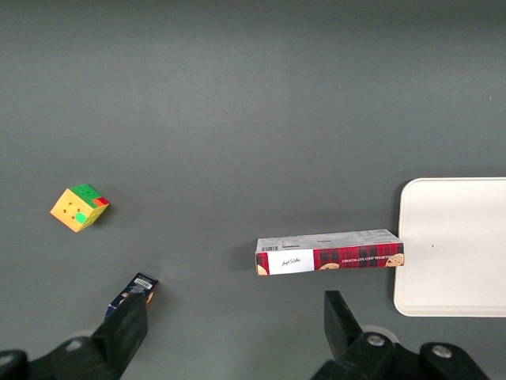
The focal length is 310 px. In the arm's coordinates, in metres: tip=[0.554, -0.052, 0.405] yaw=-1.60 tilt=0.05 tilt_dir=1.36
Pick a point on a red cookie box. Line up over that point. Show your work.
Red cookie box: at (330, 252)
Spot straight below the gripper: (258, 188)
Offset right in the picture ~ 0.115 m
Offset up in the picture ~ -0.089 m
Picture right, in the arm's axes = (cos(yaw), sin(yaw)) = (cos(-1.60), sin(-1.60)) = (-0.029, -1.000)
Picture up, in the arm's axes = (-sin(yaw), cos(yaw)) = (1.000, -0.029)
Move = offset right * picture right + offset up * picture up = 0.115 * (-0.029, -1.000) + (-0.089) * (1.000, -0.029) = (-0.092, -0.112) m
Target = tip + move = (0.554, -0.052) + (-0.092, -0.112) = (0.462, -0.164) m
Distance to move = sqrt((-0.092)**2 + (-0.112)**2) = 0.145 m
Lined up already (within 0.02 m)? 0.145 >= 0.02, so no
